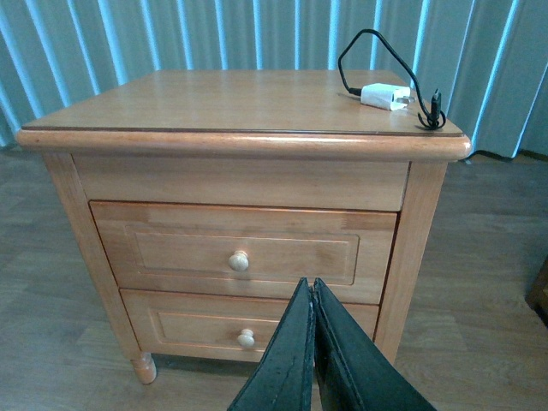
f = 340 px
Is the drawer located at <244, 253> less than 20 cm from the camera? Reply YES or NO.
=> NO
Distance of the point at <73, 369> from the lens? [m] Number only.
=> 0.650
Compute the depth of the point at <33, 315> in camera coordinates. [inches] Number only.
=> 30.0
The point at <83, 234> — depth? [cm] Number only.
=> 43.9
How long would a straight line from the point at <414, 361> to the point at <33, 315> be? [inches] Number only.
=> 32.4
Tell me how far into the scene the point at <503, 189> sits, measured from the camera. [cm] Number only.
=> 121.4
